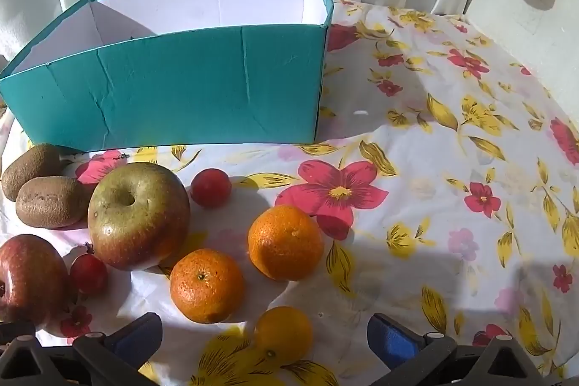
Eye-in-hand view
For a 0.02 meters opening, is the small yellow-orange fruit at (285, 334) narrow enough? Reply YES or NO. NO
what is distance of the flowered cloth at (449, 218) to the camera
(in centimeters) 22.1 centimeters
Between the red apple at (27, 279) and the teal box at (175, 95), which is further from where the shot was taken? The teal box
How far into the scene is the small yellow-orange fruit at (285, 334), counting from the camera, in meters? 0.161 meters
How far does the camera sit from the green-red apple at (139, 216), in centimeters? 16.6 centimeters
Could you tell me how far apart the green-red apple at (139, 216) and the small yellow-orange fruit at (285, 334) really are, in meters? 0.102 meters
